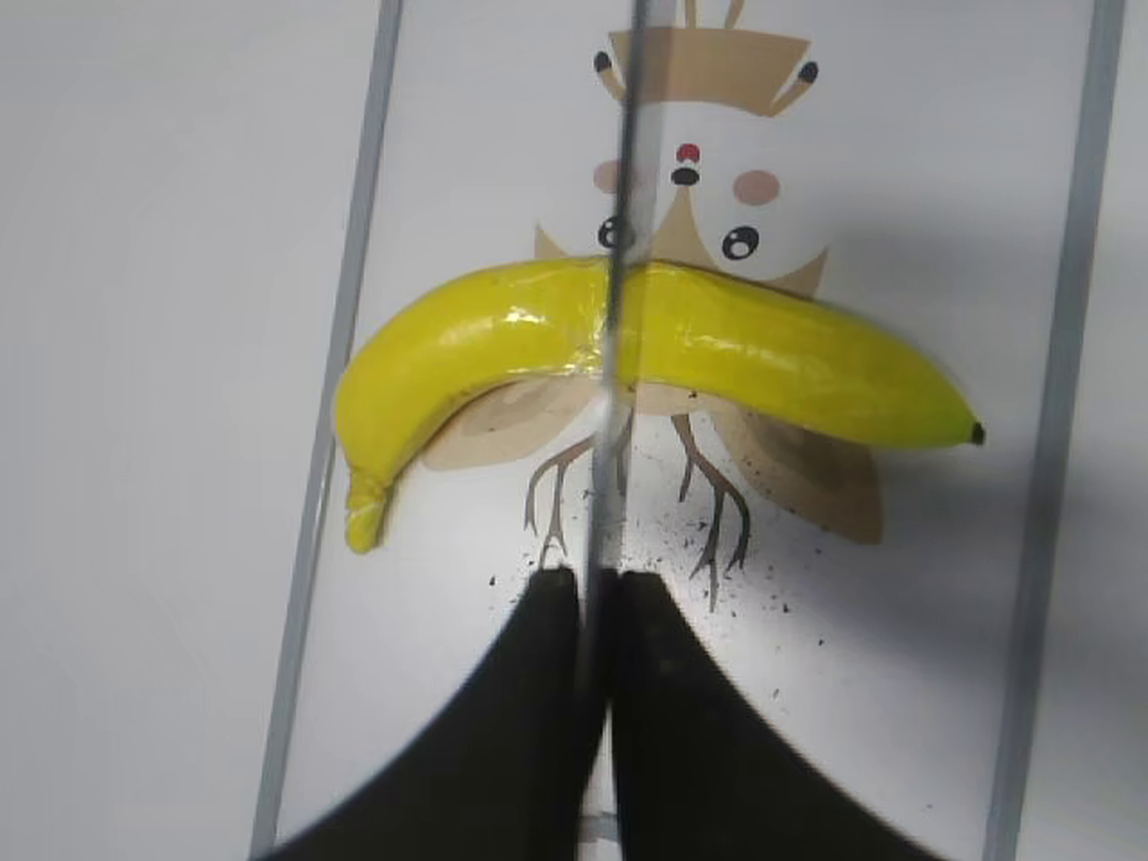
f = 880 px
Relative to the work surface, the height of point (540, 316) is 3.4 cm.
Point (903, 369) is 2.8 cm above the work surface.
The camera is 26.5 cm above the work surface.
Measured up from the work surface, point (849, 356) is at 3.0 cm.
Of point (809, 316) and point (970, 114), point (970, 114) is lower.
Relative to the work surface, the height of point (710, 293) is 3.1 cm.
